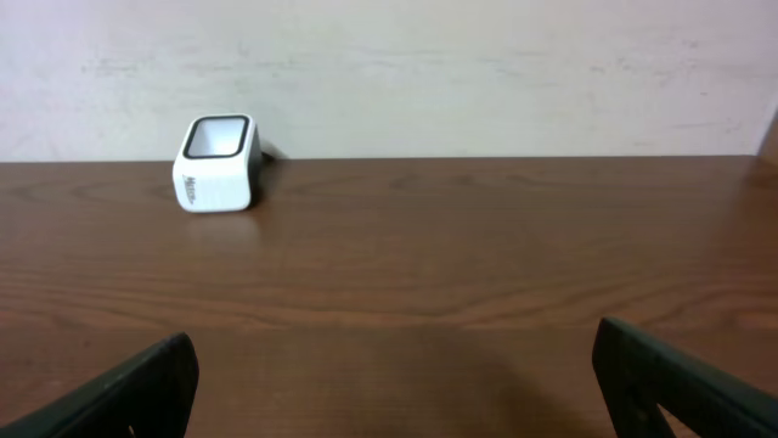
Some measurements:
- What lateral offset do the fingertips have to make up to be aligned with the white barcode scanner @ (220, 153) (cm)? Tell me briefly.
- Measured left/right from the fingertips, the white barcode scanner @ (220, 153) sits 20.1 cm to the left.
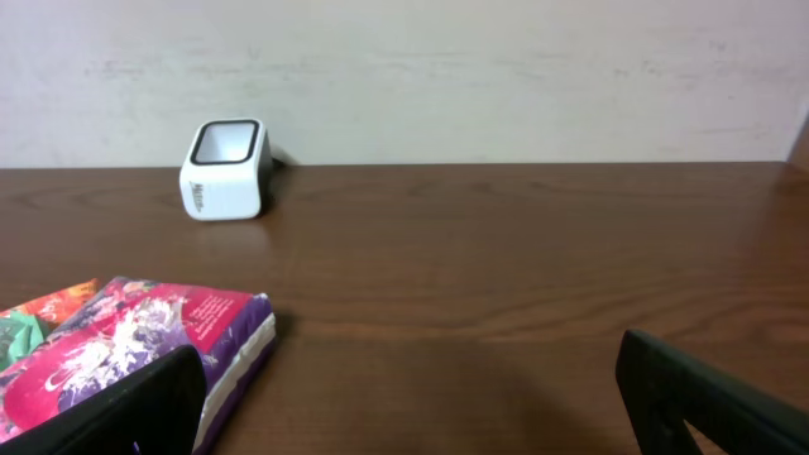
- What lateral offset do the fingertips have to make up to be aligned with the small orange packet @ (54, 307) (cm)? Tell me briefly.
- Measured left/right from the fingertips, the small orange packet @ (54, 307) sits 26.7 cm to the left.
